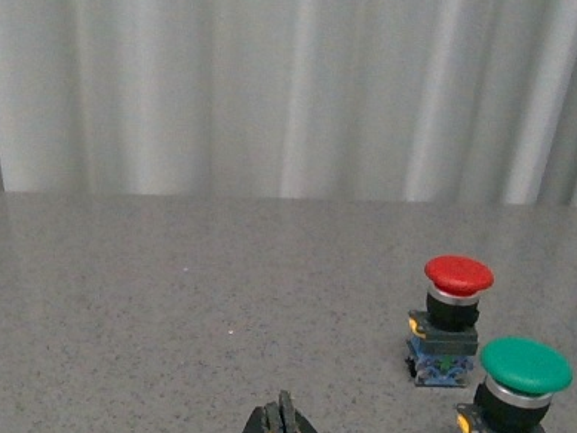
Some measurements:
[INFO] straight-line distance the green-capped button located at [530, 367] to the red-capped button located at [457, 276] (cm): 9
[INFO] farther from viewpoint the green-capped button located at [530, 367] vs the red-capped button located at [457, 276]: red-capped button
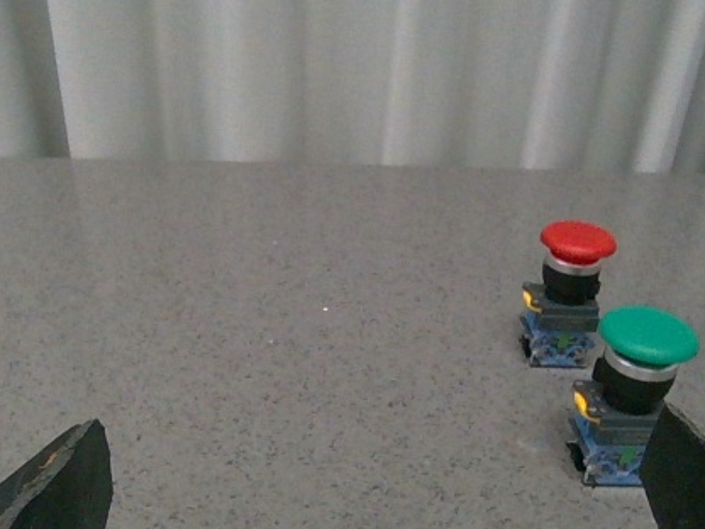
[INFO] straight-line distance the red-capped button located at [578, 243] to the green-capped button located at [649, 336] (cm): 9
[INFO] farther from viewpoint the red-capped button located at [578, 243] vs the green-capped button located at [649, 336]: red-capped button
